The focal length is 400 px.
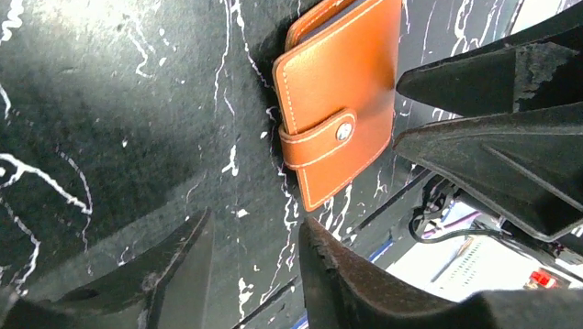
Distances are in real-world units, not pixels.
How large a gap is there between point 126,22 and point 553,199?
0.192 meters

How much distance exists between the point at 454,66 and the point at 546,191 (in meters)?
0.072

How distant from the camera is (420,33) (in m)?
0.246

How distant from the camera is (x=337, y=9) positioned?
0.167 metres

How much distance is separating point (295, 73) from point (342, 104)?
38 mm

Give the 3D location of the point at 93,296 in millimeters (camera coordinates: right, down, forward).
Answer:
(-35, 23, 67)

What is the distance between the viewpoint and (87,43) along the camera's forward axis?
0.103 meters

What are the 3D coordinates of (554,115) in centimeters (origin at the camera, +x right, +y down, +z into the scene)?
(10.1, -1.9, 16.0)

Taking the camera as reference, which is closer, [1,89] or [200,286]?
[1,89]

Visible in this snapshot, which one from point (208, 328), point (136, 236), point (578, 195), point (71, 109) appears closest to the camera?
point (71, 109)

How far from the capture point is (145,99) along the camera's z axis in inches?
4.92

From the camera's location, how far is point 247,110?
0.537ft

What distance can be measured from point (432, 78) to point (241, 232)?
0.415ft

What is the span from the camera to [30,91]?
0.098 metres

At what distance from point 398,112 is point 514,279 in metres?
0.716

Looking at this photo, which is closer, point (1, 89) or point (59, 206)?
point (1, 89)

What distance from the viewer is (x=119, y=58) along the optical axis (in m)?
0.112

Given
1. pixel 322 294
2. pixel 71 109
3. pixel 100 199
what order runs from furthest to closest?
pixel 100 199 → pixel 71 109 → pixel 322 294

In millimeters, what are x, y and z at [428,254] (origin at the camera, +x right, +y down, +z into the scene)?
(208, 138, 621)

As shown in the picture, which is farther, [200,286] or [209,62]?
[209,62]

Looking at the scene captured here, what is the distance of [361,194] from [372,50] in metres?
0.141

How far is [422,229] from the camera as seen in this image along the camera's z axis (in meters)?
0.462

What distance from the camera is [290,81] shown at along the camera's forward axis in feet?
0.517
